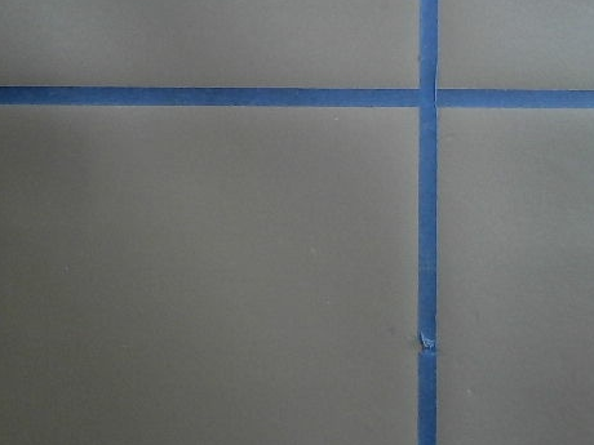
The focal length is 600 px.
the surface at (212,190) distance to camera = 32.3 centimeters
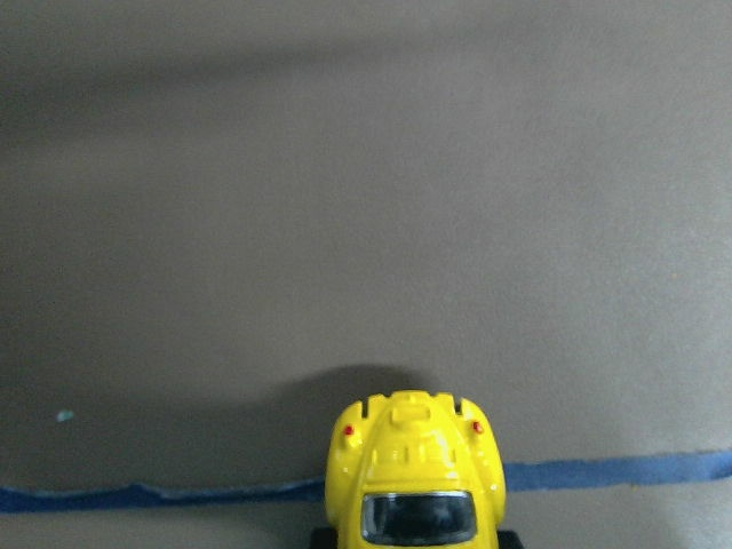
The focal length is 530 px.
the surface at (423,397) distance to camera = 13.5 centimeters
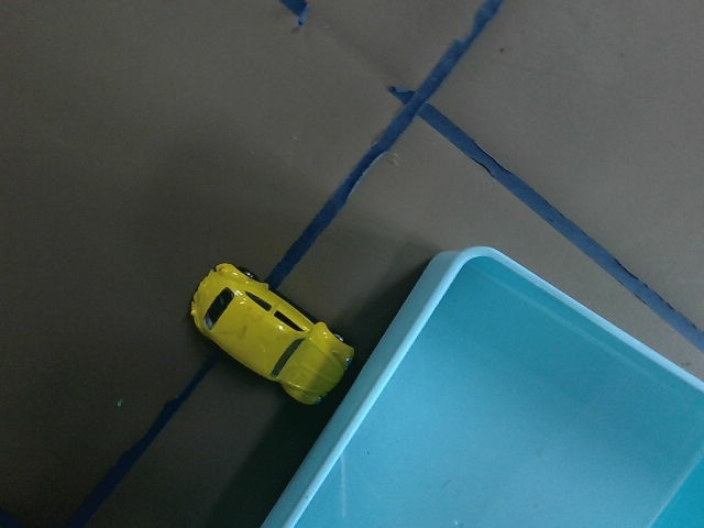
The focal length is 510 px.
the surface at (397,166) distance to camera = 32.5 centimeters
